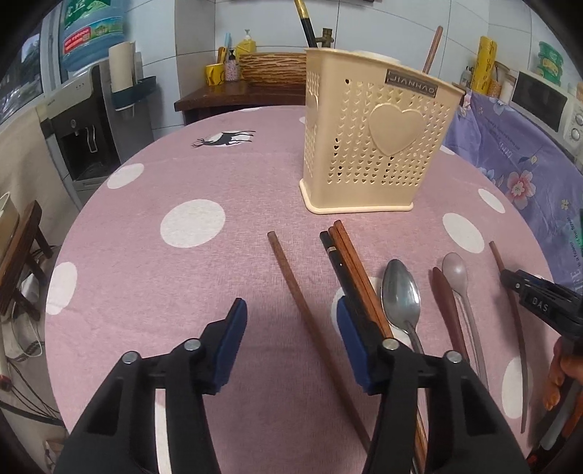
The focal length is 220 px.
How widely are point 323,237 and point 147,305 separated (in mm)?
162

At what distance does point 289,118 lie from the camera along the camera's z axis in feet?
1.356

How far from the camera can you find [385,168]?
190 mm

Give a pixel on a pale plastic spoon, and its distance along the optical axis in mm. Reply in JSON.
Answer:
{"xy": [455, 277], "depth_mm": 166}

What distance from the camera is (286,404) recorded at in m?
0.113

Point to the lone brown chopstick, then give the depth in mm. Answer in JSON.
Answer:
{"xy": [306, 314], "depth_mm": 154}

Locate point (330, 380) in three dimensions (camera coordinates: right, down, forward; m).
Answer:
(0.025, 0.088, 0.124)

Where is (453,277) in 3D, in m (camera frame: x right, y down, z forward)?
(0.149, 0.030, 0.166)

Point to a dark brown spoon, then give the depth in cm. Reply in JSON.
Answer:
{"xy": [446, 302], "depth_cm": 15.2}

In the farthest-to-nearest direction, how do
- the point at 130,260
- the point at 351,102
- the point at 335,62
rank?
1. the point at 130,260
2. the point at 351,102
3. the point at 335,62

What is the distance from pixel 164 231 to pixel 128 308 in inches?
3.41

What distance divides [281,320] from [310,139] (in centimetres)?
15.3

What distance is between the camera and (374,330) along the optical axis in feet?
0.278

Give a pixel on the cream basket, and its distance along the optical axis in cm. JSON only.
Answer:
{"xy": [375, 145], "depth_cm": 16.9}

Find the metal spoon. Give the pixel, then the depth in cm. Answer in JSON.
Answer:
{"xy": [400, 295], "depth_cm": 14.7}

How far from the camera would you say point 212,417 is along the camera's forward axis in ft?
0.335

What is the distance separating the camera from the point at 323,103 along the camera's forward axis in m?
0.139

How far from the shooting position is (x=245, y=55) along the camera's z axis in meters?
0.553

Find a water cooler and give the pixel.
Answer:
(91, 120)

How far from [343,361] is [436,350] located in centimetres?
7.9

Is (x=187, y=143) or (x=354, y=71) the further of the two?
(x=187, y=143)

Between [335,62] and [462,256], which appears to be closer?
[335,62]

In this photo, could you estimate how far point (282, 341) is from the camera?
0.463ft
